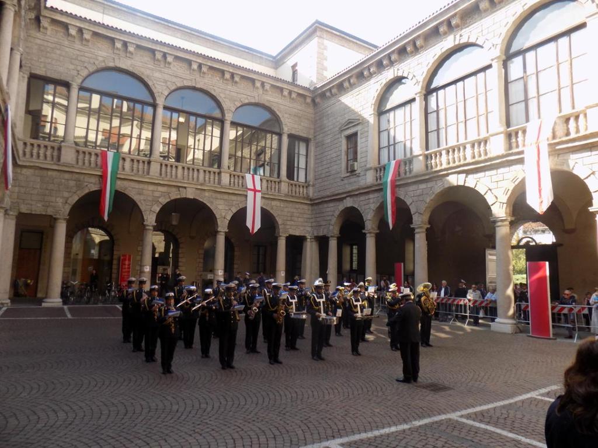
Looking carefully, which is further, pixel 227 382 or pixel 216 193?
pixel 216 193

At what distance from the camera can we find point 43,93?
17.3 metres

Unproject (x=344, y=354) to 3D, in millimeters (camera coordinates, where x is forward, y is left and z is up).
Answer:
(9672, -1052, -3047)

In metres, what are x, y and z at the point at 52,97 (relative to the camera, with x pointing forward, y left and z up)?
(17.45, 10.35, 5.33)

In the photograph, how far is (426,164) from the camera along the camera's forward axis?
55.1 feet

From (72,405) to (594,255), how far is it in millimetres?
18053

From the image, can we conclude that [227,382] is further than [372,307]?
No

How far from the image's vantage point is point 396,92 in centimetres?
1883

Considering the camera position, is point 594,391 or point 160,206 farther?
point 160,206

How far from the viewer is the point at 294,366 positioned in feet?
27.8

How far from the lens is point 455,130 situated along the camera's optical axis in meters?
16.2

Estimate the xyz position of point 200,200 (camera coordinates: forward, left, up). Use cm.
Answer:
(1994, 474, 113)

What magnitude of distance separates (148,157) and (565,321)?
696 inches

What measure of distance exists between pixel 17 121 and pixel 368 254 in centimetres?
1540

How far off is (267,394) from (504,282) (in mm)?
10163

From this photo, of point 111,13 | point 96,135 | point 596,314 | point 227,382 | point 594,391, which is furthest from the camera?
point 111,13

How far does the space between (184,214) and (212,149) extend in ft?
15.6

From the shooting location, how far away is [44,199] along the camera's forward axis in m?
16.6

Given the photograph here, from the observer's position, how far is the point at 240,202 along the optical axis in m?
21.0

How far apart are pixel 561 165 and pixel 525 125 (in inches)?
70.9

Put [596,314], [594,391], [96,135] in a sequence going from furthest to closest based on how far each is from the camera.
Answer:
1. [96,135]
2. [596,314]
3. [594,391]

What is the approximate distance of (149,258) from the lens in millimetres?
18281

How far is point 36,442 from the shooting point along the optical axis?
4.49 m
